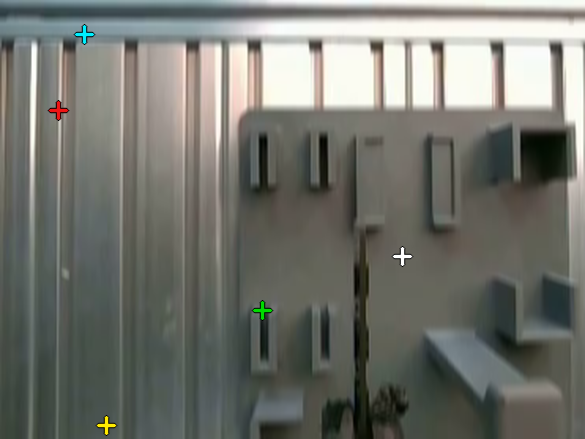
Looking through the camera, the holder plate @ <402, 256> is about 39.6 centimeters away.
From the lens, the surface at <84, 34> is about 39.8 centimeters away.
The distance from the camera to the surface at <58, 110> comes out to 40.0 centimeters.
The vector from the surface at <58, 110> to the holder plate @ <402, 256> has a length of 23.7 centimeters.
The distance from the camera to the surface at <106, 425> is 40.8 centimeters.
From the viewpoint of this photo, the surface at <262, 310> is 38.9 centimeters away.
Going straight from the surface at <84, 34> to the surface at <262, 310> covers 20.9 centimeters.
